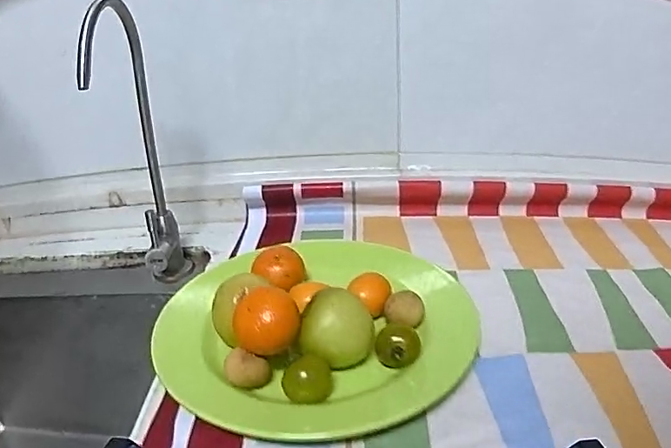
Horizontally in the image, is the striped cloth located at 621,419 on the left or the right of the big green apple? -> Right
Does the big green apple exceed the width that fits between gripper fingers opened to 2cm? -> Yes
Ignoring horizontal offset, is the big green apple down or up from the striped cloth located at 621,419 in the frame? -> Up
